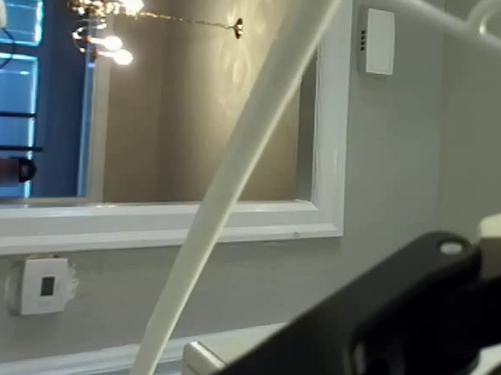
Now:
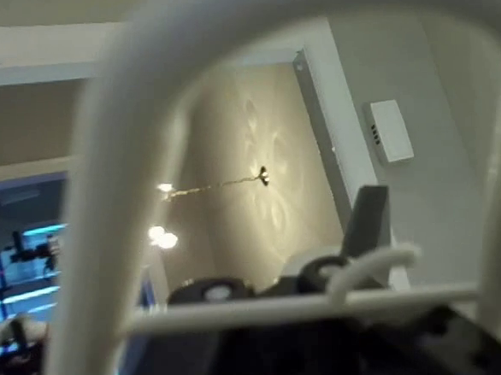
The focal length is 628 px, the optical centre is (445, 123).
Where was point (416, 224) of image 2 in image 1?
[374, 141]
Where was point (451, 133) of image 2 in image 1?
[434, 65]
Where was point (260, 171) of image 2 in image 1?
[236, 22]
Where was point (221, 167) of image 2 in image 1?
[198, 4]
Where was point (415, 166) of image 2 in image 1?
[388, 83]
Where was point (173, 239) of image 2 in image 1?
[128, 57]
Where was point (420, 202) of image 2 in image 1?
[381, 119]
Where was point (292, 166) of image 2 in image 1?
[269, 30]
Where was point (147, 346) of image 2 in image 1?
on the gripper
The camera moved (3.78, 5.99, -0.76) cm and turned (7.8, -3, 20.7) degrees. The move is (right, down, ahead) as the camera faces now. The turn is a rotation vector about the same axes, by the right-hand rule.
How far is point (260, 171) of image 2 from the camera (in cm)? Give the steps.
Match in image 1: (236, 22)
Lens distortion: small
With the camera's turn undone = (236, 22) rotated by (-7.8, 3, -20.7) degrees = (266, 180)
Parallax in y = 180 - 171 = 9 px, too small to triangulate
Depth: about 409.7 cm
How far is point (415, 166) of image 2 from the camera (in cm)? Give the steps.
Match in image 1: (388, 83)
Lens distortion: small
With the camera's turn undone = (388, 83) rotated by (-7.8, 3, -20.7) degrees = (425, 184)
Parallax in y = 184 - 166 = 18 px
Pixels from centre = 184 - 123 = 61 px
Depth = (focal length * move down - pixels from centre * move ahead) / parallax = (628 * 5.99 - 61 * (-0.76)) / 18 = (3761.72 - (-46.36)) / 18 = 3808.08 / 18 = 211.6 cm
